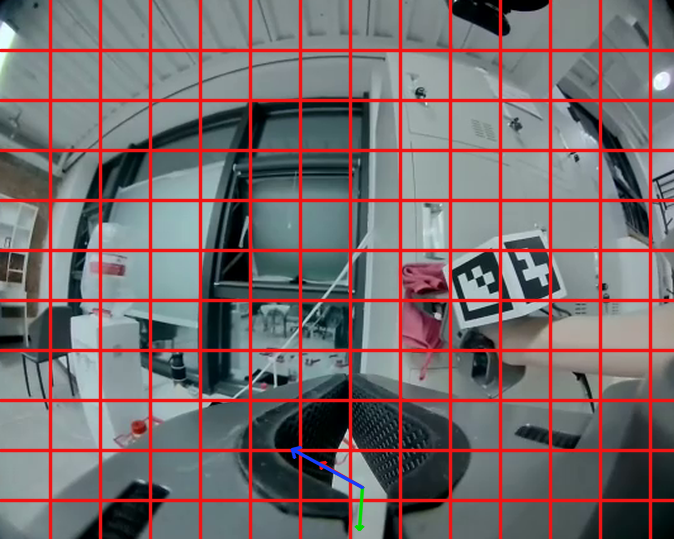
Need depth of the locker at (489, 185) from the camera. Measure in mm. Approx. 336mm
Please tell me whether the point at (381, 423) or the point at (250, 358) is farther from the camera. The point at (250, 358)
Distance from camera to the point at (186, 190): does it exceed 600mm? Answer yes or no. Yes
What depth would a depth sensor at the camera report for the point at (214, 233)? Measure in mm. Approx. 1066mm
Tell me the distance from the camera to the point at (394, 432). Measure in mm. Approx. 63mm
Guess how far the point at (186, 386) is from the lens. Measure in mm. Approx. 955mm
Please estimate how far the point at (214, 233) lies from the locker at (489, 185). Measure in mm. Approx. 1309mm
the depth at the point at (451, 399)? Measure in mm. Approx. 68mm
